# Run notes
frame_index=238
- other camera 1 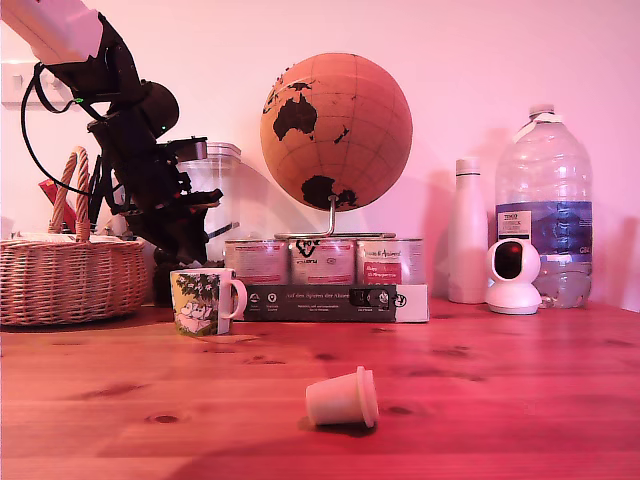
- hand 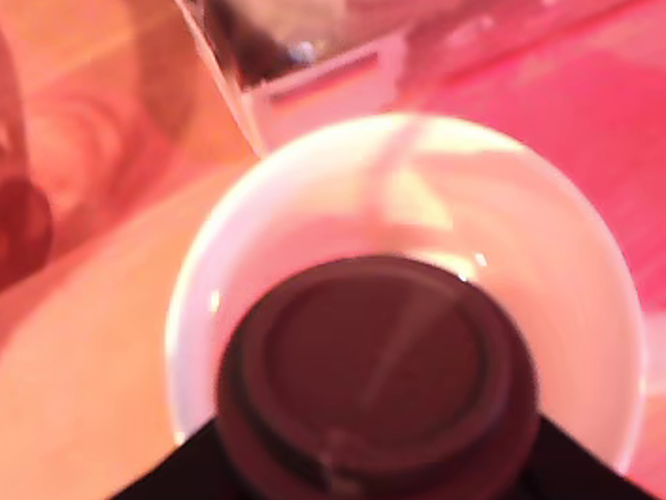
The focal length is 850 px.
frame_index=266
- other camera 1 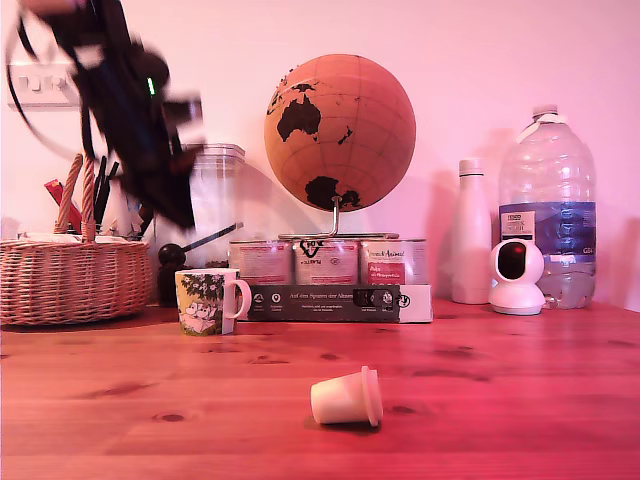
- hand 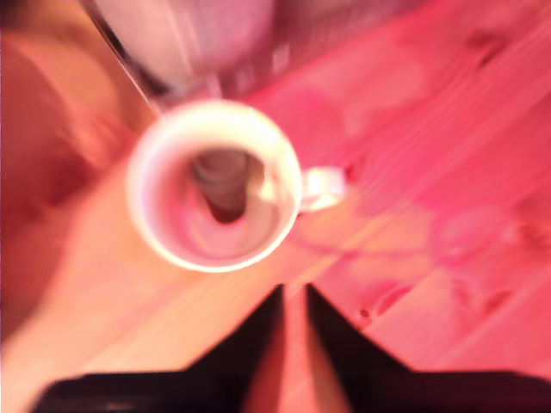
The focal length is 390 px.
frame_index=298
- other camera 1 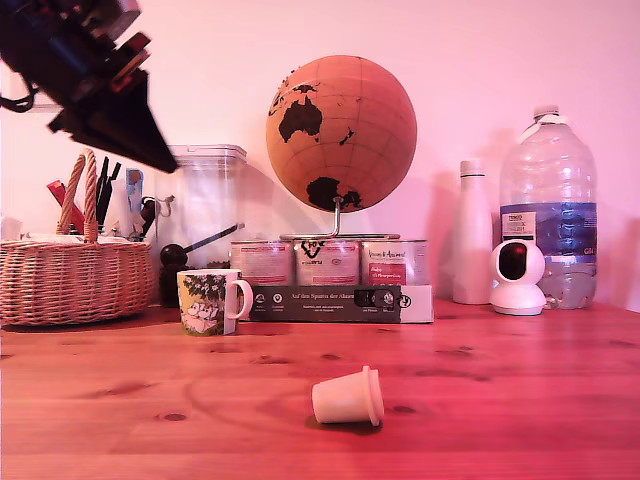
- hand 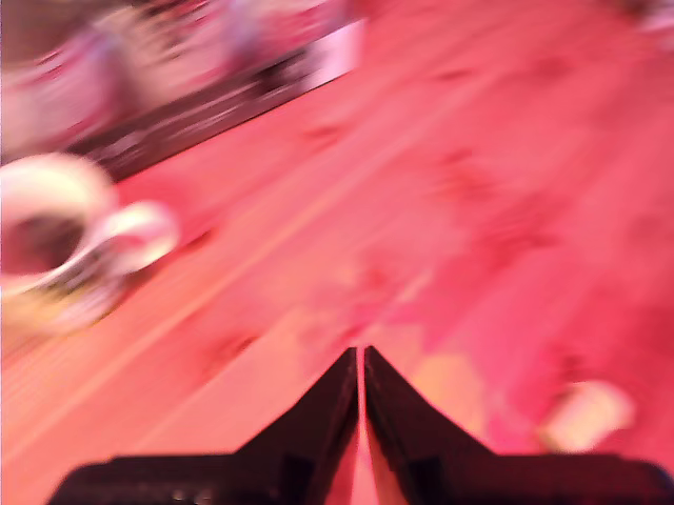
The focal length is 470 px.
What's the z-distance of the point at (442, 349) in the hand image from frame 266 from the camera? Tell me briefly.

26.1 cm or so.

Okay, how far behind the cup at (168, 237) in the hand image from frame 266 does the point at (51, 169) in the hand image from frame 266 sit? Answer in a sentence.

I'd say 5.9 cm.

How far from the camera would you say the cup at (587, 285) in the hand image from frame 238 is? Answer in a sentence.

I'd estimate 15.1 cm.

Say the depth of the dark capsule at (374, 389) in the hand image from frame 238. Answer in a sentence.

It's about 9.0 cm away.

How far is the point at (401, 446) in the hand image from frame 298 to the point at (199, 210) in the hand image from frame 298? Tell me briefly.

Roughly 32.3 cm.

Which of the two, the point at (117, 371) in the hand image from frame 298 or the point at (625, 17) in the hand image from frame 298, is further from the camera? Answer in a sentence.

The point at (625, 17) in the hand image from frame 298 lies farther out.

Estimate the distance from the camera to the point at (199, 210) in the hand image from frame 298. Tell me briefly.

About 37.1 cm from the camera.

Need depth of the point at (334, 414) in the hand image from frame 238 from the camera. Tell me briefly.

Somewhere near 8.8 cm.

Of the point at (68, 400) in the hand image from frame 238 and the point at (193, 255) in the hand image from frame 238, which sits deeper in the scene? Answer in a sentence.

The point at (68, 400) in the hand image from frame 238 is farther.

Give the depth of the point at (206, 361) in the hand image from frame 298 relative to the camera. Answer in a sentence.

Its depth is about 31.6 cm.

